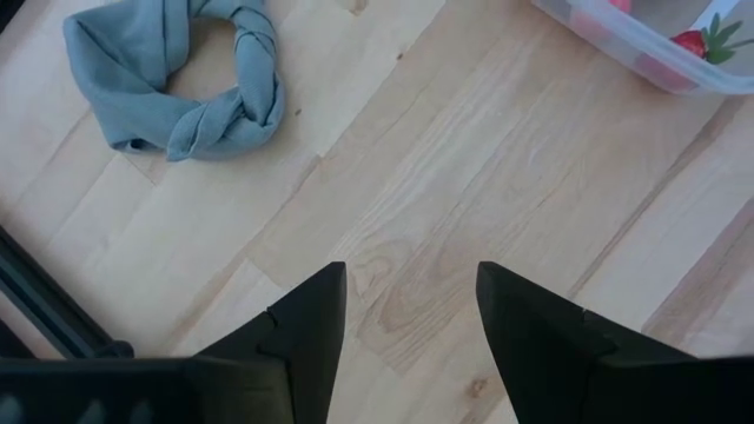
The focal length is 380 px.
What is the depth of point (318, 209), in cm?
27.5
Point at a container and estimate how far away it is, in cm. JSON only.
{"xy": [632, 34], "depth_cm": 20.4}
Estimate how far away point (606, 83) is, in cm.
25.1
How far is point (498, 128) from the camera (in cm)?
26.0
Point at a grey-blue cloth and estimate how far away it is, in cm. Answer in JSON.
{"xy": [126, 37], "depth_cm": 27.6}
